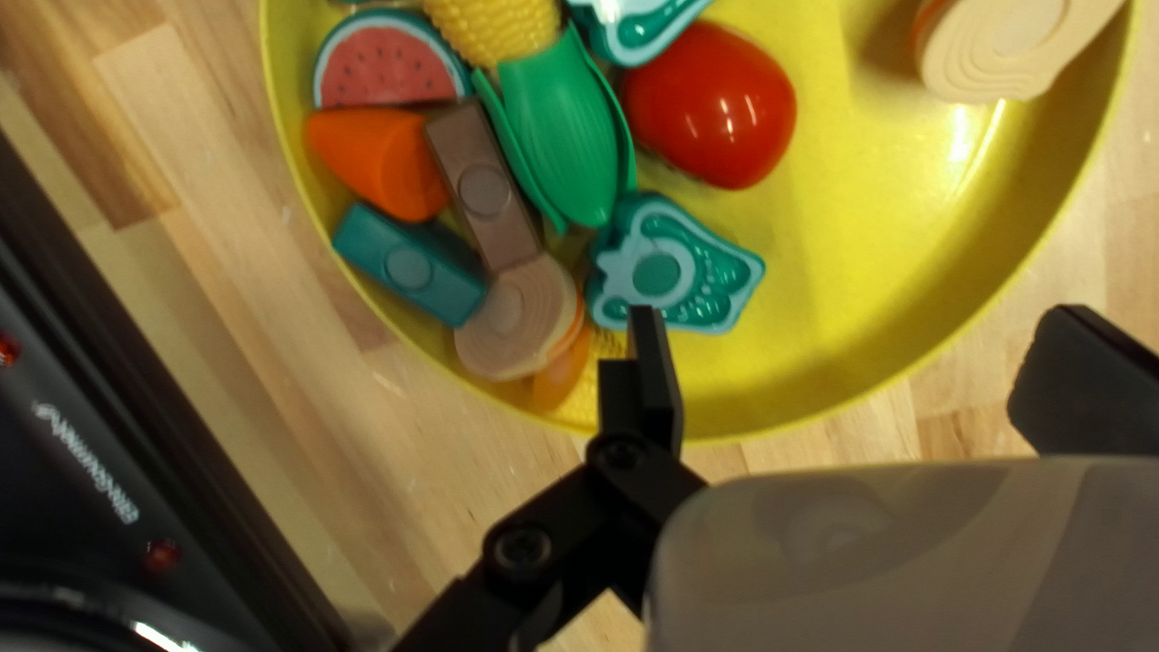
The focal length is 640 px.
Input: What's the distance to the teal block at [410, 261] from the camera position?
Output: approx. 0.217m
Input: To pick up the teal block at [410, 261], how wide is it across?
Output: approx. 0.027m
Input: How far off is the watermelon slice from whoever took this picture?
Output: approx. 0.193m
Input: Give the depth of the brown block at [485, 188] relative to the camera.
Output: approx. 0.203m
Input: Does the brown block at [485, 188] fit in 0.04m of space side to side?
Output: yep
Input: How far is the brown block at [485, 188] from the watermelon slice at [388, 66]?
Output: approx. 0.045m
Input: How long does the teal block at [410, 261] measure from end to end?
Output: approx. 0.052m
